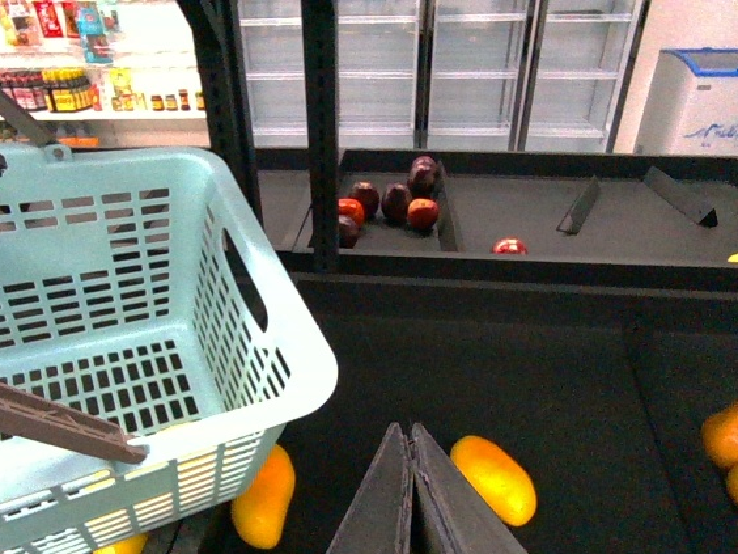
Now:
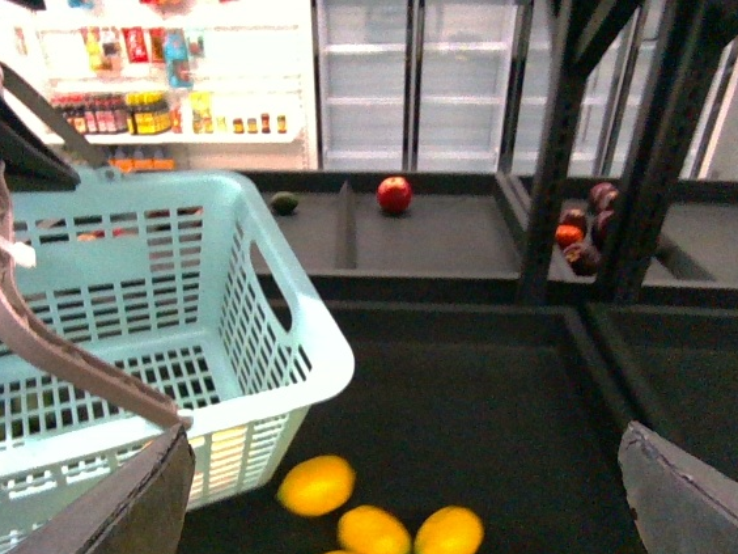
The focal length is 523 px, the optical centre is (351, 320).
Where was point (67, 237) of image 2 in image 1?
[13, 226]
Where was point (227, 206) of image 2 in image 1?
[196, 187]
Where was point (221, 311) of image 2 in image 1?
[195, 302]
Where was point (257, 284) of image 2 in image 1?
[230, 276]
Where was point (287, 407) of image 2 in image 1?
[261, 426]
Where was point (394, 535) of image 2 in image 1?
hidden
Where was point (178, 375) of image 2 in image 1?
[149, 373]
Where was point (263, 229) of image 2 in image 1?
[235, 214]
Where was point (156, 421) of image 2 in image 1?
[101, 455]
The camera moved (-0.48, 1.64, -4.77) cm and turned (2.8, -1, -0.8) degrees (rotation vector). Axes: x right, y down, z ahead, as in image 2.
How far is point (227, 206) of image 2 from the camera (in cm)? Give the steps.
Same point in image 1: (196, 187)
Lens distortion: small
With the camera's turn undone = (196, 187) rotated by (-2.8, 1, 0.8) degrees = (209, 212)
Disparity in x = 209 - 227 = -18 px
Pixels from centre = 209 - 351 = -142 px
Depth = (focal length * move right - pixels from centre * move ahead) / disparity = (523 * (-0.48) - (-142) * (-4.77)) / (-18) = (-251.04 - 677.34) / (-18) = -928.38 / (-18) = 51.6 cm
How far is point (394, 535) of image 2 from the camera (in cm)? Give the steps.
Same point in image 1: hidden, so can't triangulate
Depth: about 50.5 cm
